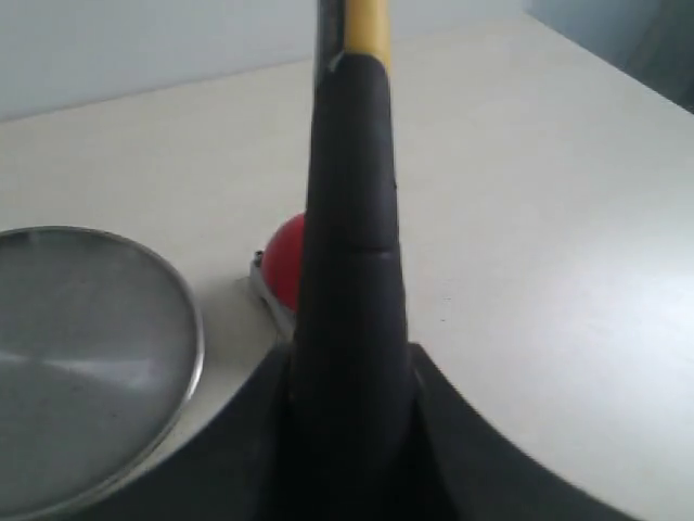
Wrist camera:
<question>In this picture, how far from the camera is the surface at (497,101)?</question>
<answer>Somewhere near 678 millimetres.</answer>
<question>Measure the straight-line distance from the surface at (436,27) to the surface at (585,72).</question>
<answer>~227 millimetres</answer>
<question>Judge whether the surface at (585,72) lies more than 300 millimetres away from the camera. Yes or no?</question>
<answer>yes</answer>
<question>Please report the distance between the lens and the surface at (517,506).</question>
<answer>Its depth is about 62 millimetres.</answer>
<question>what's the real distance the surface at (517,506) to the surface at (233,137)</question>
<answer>Around 502 millimetres.</answer>
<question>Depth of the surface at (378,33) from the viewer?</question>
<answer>117 millimetres from the camera.</answer>
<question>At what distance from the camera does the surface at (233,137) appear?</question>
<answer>That's 529 millimetres.</answer>
